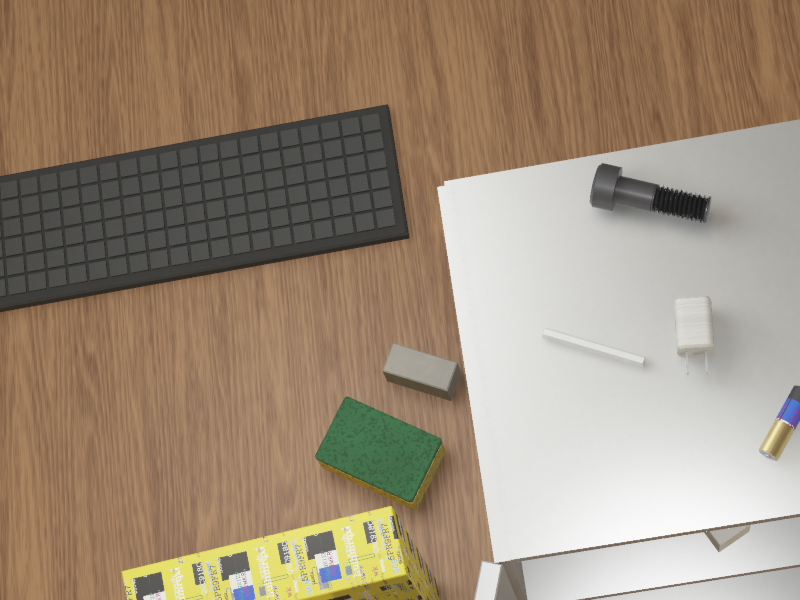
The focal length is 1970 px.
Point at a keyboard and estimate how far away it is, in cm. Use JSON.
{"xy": [200, 208], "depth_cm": 179.4}
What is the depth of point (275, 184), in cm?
179.2
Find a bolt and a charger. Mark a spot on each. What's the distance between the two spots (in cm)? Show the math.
Bolt: at (644, 195), depth ≈ 133.1 cm
Charger: at (694, 328), depth ≈ 129.6 cm
Difference across the image ≈ 9.4 cm
Depth difference = 133.1 - 129.6 = 3.5 cm
Total distance = √(difference across the image² + depth difference²) = √(9.4² + 3.5²) = 10.0 cm
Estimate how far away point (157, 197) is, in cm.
180.3
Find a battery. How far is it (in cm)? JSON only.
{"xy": [782, 426], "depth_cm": 128.0}
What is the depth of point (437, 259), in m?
1.767
